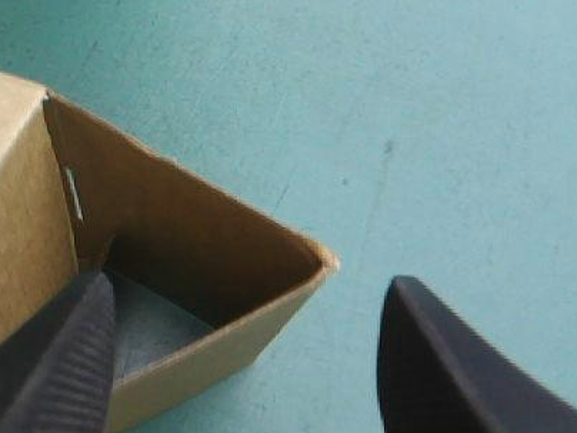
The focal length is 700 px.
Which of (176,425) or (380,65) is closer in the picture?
(176,425)

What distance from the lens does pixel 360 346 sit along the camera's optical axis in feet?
1.29

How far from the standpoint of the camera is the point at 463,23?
18.72 inches

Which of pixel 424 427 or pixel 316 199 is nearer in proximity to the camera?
pixel 424 427

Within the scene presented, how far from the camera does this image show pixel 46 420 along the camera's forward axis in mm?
86

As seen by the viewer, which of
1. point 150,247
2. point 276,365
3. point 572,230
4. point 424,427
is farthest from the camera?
point 572,230

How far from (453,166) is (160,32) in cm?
20.0

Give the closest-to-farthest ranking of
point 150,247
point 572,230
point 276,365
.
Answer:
point 150,247 → point 276,365 → point 572,230

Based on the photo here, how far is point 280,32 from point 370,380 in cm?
21.8

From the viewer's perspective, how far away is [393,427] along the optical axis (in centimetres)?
11.7

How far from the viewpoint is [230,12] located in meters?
0.45

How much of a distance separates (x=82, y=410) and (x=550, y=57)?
1.470ft

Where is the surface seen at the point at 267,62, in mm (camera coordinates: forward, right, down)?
(440, -13, -98)

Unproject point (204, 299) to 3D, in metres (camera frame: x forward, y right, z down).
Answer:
(0.354, -0.042, 0.041)

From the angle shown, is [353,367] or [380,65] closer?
[353,367]

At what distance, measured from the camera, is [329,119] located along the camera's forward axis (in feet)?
1.43

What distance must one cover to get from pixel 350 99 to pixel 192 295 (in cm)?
16.6

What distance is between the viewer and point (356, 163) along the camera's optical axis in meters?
0.43

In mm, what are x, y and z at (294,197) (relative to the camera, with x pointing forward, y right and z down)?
(414, 4, -11)

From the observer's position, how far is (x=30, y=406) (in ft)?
0.26

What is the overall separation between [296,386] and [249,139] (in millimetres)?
142

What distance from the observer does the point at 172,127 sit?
16.28 inches
